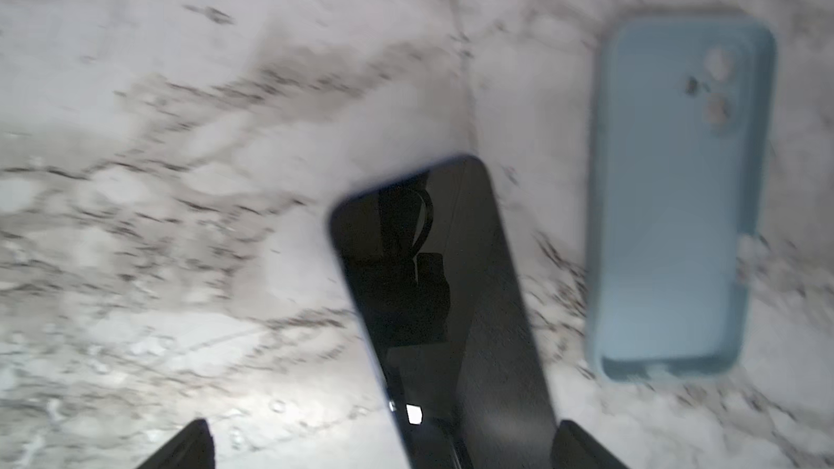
Which side of the light blue phone case at (676,199) do I nudge, right or left, so it ends up farther from the middle of the image? Answer in JSON.
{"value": "left"}
Moving sideways, through which edge could the light blue phone case at (676,199) leave the frame after the shorter trip: right or left? Answer in JSON.
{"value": "right"}
